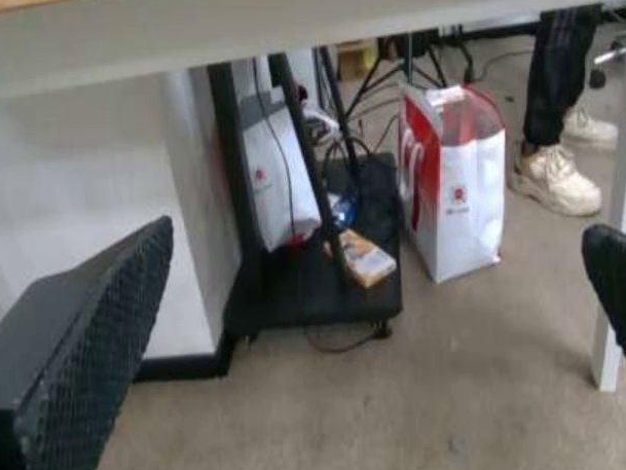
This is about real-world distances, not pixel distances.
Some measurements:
range the spot at pixel (211, 215) to the spot at pixel (193, 229): 9 centimeters
depth of the spot at pixel (303, 192): 123 centimeters
the spot at pixel (494, 175) depth from viewpoint: 119 centimeters
camera-to-spot at pixel (519, 260) distance: 128 centimeters
line length the spot at pixel (302, 185) to the spot at pixel (303, 192): 2 centimeters
viewer distance to the spot at pixel (211, 215): 115 centimeters
camera range to the spot at pixel (268, 428): 105 centimeters
depth of the spot at pixel (302, 185): 122 centimeters
